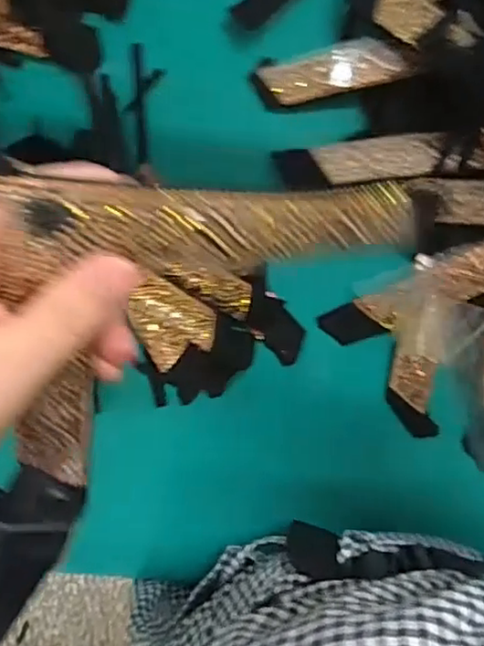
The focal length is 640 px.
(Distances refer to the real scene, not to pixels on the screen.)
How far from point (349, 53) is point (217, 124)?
0.352ft

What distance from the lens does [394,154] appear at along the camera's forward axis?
425 millimetres

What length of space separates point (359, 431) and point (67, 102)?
325 millimetres

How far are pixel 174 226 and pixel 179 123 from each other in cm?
28.1

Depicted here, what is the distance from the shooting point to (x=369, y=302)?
0.458m

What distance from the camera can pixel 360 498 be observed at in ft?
1.612

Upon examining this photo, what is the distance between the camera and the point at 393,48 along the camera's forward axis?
431mm

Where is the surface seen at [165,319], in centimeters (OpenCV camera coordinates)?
(-5.1, -0.3, 43.6)

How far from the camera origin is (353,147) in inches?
17.07

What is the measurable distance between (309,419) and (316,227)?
29.6 centimetres

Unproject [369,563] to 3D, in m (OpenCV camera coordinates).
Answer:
(0.069, 0.128, 0.348)

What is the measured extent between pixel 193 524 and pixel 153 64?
1.133 ft

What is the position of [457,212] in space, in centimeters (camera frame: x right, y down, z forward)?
(14.3, -7.4, 41.4)

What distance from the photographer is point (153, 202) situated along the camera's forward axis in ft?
0.660

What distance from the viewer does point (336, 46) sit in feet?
1.459

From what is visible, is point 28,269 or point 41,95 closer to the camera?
point 28,269

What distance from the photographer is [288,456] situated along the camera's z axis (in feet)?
1.647

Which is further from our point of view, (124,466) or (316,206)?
(124,466)

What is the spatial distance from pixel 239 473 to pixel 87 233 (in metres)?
0.336

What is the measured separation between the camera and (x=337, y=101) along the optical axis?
45.1 centimetres

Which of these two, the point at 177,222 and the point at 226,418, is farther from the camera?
the point at 226,418
